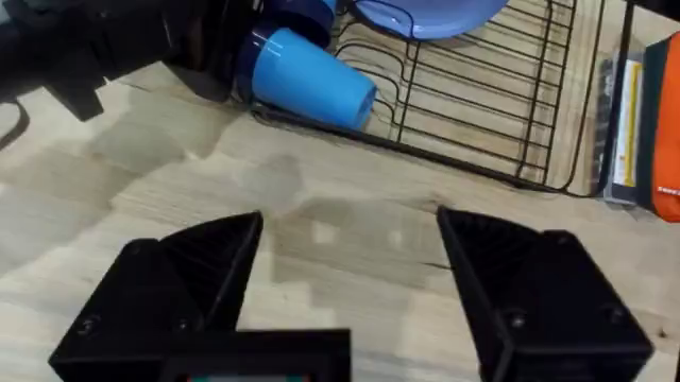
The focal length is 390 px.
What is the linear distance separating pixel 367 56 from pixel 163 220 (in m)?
0.30

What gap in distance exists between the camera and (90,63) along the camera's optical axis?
22.0 cm

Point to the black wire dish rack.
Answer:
(483, 101)

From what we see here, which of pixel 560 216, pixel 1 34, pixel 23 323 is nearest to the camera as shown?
pixel 1 34

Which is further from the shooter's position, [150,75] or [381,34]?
[381,34]

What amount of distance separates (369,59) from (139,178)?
29.3 cm

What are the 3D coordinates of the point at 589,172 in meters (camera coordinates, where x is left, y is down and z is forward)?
(-0.312, -0.017, 0.495)

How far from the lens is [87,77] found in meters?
0.22

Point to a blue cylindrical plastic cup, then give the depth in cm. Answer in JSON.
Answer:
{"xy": [308, 79], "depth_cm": 35.2}

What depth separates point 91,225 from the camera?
0.41 metres

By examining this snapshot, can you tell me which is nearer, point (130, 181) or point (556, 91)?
point (130, 181)

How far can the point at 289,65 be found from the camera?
354mm

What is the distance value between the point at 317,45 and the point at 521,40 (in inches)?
10.81

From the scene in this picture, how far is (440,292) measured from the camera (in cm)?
45.6

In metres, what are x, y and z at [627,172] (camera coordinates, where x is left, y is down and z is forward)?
(-0.337, -0.015, 0.462)

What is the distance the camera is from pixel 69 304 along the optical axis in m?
0.40

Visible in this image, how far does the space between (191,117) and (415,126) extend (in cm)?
25.8

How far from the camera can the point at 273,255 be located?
0.43 metres

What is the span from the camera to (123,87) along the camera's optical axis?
1.396 ft
